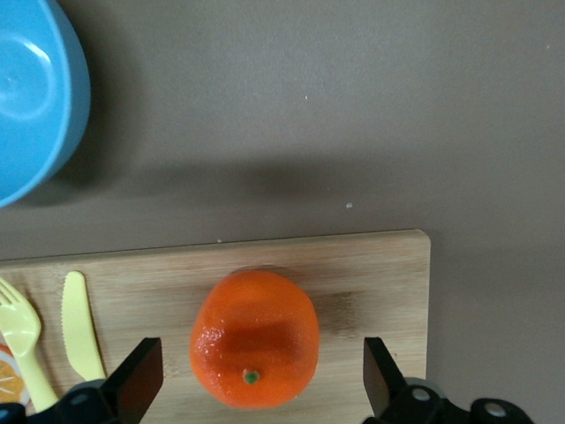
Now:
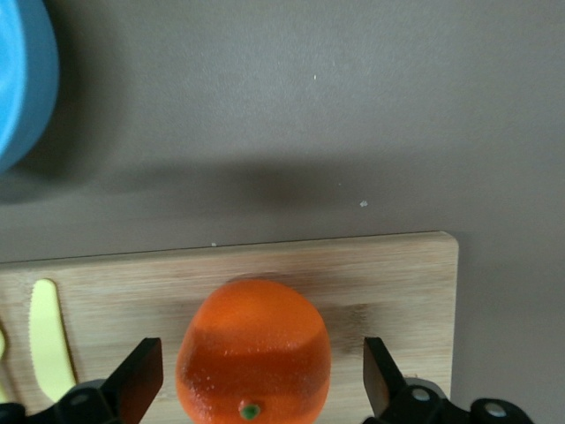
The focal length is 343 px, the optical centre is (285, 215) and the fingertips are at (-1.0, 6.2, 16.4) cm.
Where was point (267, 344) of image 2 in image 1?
[265, 323]
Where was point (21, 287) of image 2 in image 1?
[55, 278]
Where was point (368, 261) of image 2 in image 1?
[352, 255]
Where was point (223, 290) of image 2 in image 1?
[228, 279]
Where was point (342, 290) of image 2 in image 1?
[330, 280]
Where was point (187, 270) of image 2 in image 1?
[197, 263]
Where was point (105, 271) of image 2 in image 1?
[126, 264]
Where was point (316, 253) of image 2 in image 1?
[308, 248]
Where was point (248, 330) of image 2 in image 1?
[249, 312]
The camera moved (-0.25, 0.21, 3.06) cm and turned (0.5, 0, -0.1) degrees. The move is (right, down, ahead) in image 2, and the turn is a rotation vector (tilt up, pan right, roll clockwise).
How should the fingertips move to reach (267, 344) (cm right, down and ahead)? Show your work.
Same point in image 1: (265, 323)
Lens distortion: small
Without the rotation = (265, 323) rotated by (-0.5, 0, 0.1) degrees = (265, 326)
Disparity in y = 326 - 344 = -18 px
Pixels from centre = 326 - 215 = 111 px
Depth = (focal length × move down - pixels from centre × move ahead) / disparity = (343 × 0.21 - 111 × 3.06) / (-18) = (72.03 - 339.66) / (-18) = -267.63 / (-18) = 14.9 cm
Right of the camera = (x - centre x) × depth / focal length = (267 - 285) × 14.9 / 343 = -0.8 cm
Down from the camera = (y - centre y) × depth / focal length = (344 - 215) × 14.9 / 343 = 5.6 cm
From the fingertips = (right, down, depth) - fingertips = (-0.8, 5.6, 14.9) - (-1.0, 6.2, 16.4) = (0.2, -0.6, -1.5) cm
Between the fingers? yes
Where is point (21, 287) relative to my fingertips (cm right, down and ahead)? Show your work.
Same point in image 1: (55, 278)
Lens distortion: small
Without the rotation = (55, 278) rotated by (-0.5, 0, 0.1) degrees = (55, 281)
Disparity in x = 55 - 21 = 34 px
Pixels from centre = 55 - 285 = -230 px
Depth = (focal length × move right - pixels from centre × move ahead) / disparity = (343 × (-0.25) - (-230) × 3.06) / 34 = (-85.75 - (-703.8)) / 34 = 618.05 / 34 = 18.2 cm
Right of the camera ≈ -14.2 cm
Down from the camera ≈ 3.9 cm
From the fingertips = (right, down, depth) - fingertips = (-14.2, 3.9, 18.2) - (-1.0, 6.2, 16.4) = (-13.2, -2.3, 1.8) cm
Between the fingers? no
